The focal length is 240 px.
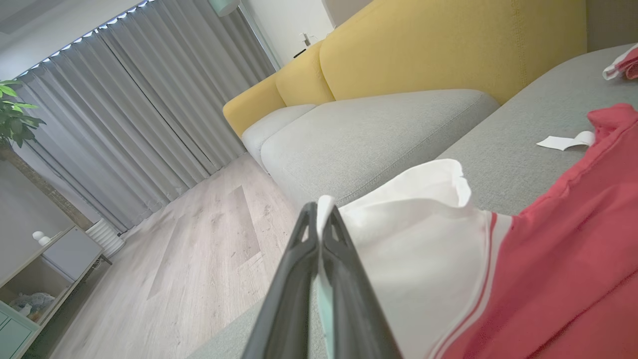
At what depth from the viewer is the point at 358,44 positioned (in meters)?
1.033

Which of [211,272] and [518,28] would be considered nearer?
[518,28]

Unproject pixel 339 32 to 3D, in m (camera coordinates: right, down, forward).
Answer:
(0.100, -0.762, 1.160)

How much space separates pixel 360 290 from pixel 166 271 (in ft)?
5.876

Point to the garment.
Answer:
(424, 249)

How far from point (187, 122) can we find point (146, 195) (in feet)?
3.567

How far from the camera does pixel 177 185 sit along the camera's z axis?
3.219m

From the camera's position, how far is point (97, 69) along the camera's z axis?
2601mm

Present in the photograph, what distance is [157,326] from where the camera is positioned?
106.8 cm

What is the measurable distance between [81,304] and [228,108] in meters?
2.081

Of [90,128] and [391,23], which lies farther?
[90,128]

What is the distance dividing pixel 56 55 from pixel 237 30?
197.0 cm

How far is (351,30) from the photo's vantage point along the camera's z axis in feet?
3.439

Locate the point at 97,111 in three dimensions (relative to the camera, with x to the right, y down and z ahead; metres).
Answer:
(-2.564, -0.910, 2.709)

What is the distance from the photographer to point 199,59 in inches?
114.89

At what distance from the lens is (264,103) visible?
8.297 ft

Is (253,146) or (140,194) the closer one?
(253,146)

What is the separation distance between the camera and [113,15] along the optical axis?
2.486 meters
